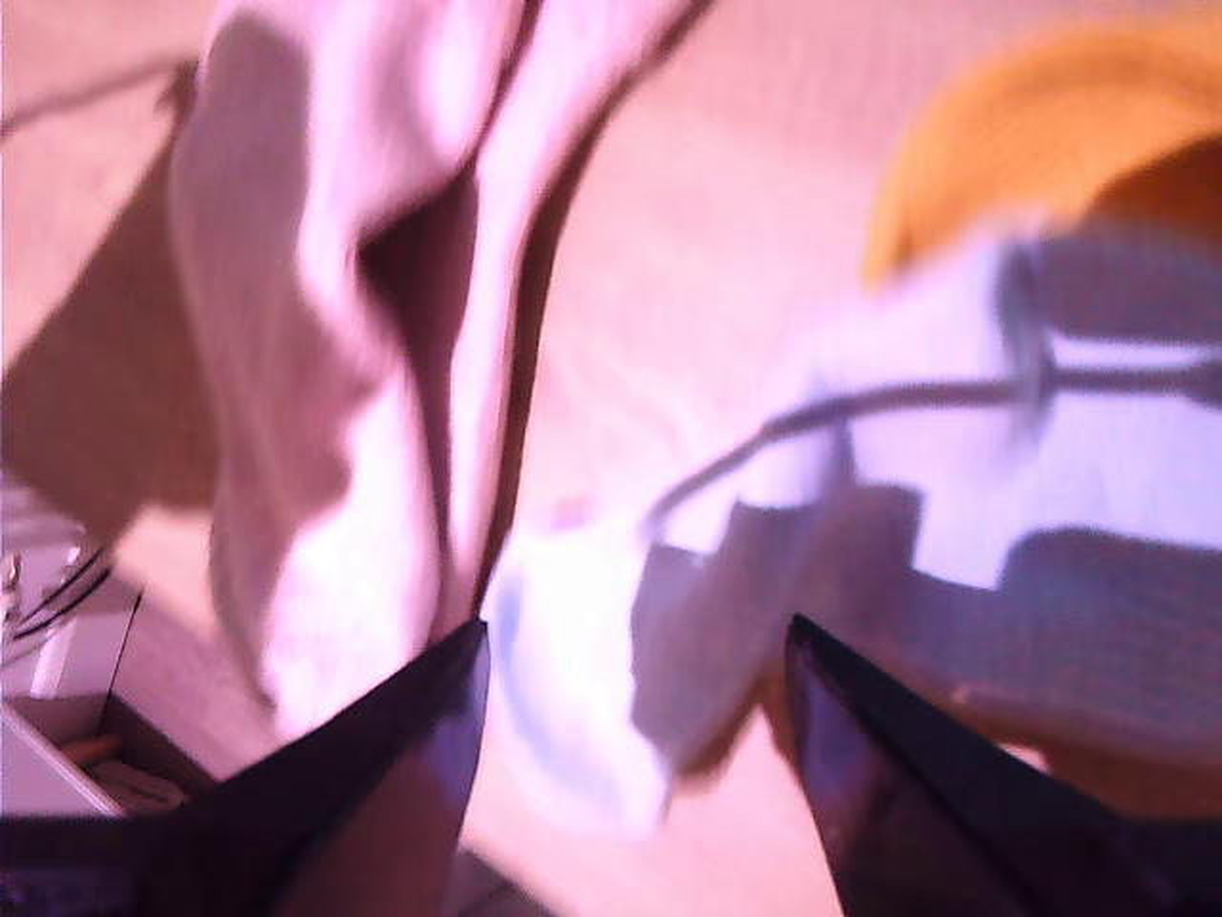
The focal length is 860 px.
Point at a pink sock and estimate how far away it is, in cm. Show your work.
Pixel: (346, 383)
Edge pixels: (171, 242), (527, 383)
Size in pixels = √((527 - 171)² + (383 - 242)²) = 383 px
Actual size ≈ 8.4 cm
Depth = focal length · actual size / size in pixels = 860 · 8.4 / 383 = 18.9 cm
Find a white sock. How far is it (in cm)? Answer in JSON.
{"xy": [1070, 440], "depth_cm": 12.7}
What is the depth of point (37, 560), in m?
1.176
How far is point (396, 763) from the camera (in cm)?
9.1
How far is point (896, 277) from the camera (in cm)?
14.5
